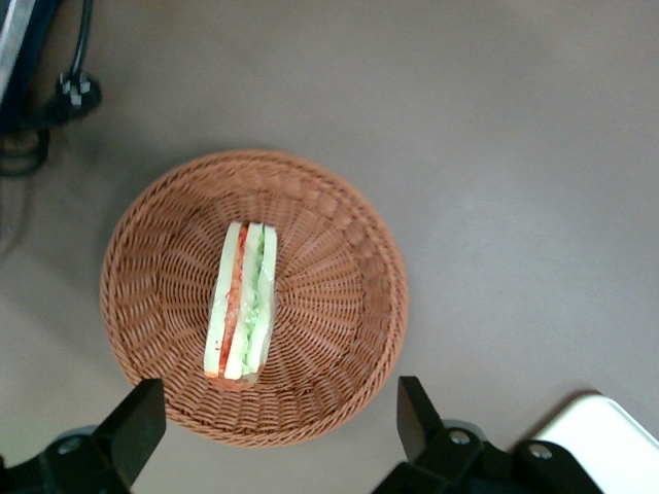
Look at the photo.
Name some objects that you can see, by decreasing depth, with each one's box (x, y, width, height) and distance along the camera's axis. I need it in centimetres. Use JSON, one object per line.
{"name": "white plastic object", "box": [535, 395, 124, 99], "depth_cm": 45.8}
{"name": "brown wicker basket", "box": [101, 150, 307, 297], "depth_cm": 42.9}
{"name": "wrapped sandwich", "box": [204, 222, 73, 168], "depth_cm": 33.6}

